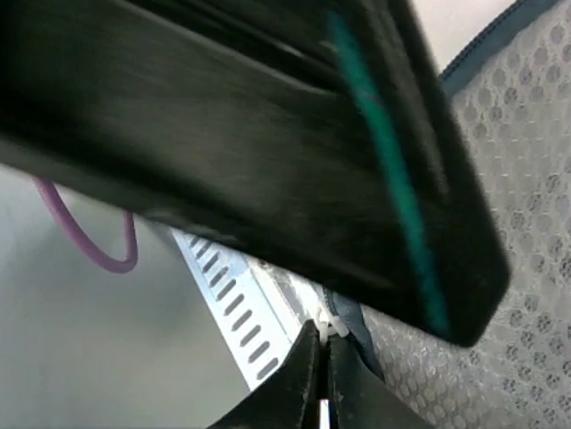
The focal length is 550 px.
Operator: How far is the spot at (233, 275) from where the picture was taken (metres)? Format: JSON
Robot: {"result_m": 0.324}
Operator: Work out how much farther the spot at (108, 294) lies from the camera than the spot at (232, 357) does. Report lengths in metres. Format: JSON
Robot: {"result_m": 0.084}
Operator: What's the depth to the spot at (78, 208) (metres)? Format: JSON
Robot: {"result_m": 0.441}
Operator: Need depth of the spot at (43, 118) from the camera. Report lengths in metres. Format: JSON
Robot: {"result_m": 0.067}
